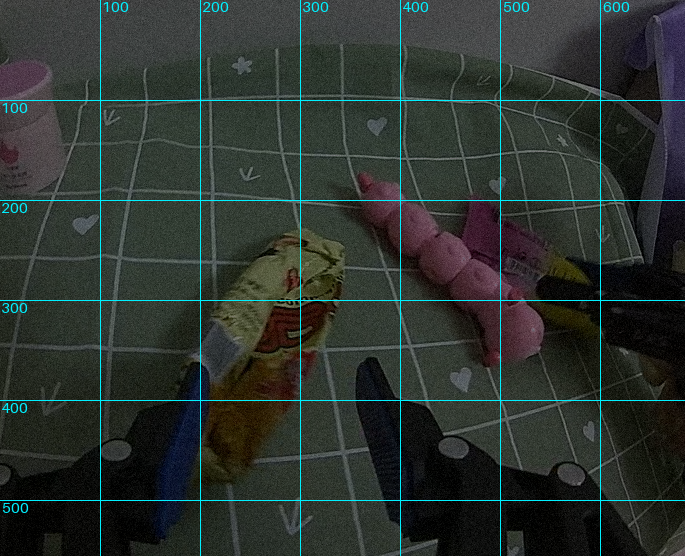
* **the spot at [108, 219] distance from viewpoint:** 0.19 metres
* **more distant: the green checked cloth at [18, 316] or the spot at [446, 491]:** the green checked cloth at [18, 316]
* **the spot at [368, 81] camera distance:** 0.29 metres
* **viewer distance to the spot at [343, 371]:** 0.19 metres
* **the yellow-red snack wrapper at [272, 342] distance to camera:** 0.18 metres
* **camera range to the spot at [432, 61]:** 0.29 metres
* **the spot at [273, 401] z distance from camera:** 0.15 metres
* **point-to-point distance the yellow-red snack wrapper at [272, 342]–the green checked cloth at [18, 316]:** 0.12 metres
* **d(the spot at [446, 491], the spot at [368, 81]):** 0.29 metres
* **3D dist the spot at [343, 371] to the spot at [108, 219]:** 0.15 metres
